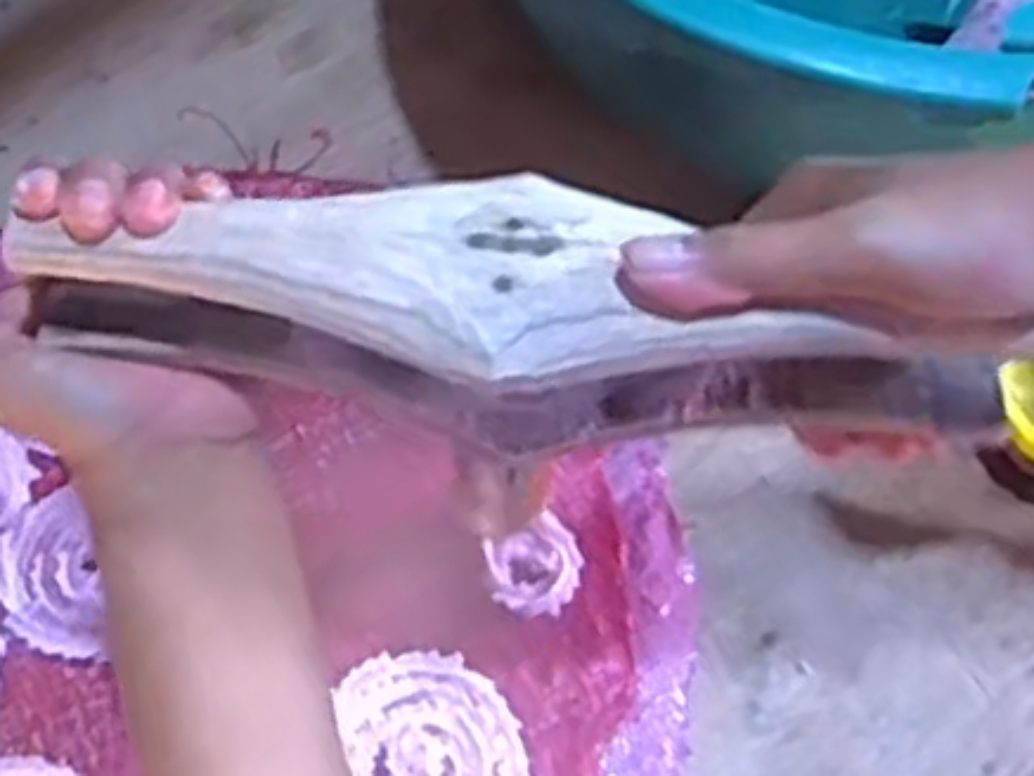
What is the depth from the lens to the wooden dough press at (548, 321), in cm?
41.7
